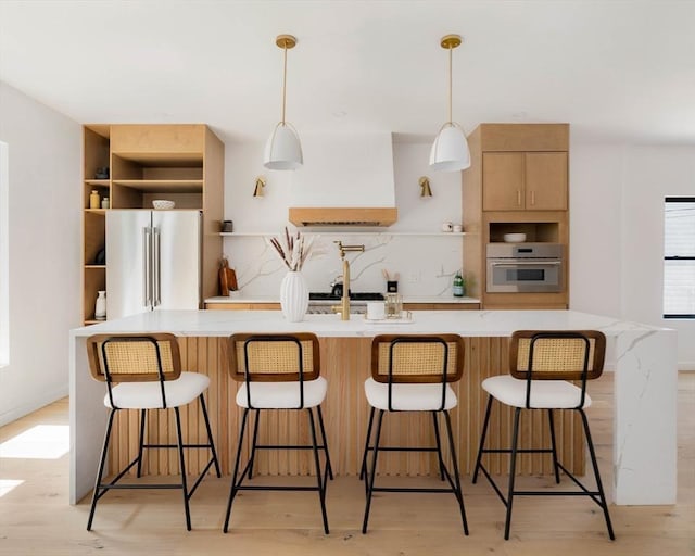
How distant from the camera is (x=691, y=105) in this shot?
148 inches

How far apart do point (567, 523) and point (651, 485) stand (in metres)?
0.53

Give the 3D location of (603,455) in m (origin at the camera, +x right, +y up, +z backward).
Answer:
(1.61, -1.12, -2.80)

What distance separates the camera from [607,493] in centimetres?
233

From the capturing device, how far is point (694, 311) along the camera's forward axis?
514 centimetres

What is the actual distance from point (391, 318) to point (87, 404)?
5.38ft

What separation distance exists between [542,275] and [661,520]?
2496 mm

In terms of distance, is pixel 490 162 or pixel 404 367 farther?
pixel 490 162

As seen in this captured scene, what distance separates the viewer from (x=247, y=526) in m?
2.02

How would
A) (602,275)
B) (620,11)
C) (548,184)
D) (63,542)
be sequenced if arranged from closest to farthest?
1. (63,542)
2. (620,11)
3. (548,184)
4. (602,275)

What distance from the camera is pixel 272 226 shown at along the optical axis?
487 cm

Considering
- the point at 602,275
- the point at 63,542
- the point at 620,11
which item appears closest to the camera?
the point at 63,542

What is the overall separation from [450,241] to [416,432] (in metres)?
2.81

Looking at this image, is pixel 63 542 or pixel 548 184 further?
pixel 548 184

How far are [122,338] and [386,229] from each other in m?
3.38

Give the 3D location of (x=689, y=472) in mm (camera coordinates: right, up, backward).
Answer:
(1978, -1129, -2576)

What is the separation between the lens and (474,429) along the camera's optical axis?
8.14ft

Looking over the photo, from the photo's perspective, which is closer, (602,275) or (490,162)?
(490,162)

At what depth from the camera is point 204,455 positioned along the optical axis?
249 centimetres

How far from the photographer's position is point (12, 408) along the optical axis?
346 cm

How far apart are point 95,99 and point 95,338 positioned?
8.53ft

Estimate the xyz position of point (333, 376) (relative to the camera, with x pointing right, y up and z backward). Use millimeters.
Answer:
(-75, -544, -2461)

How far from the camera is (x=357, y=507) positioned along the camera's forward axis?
217 cm
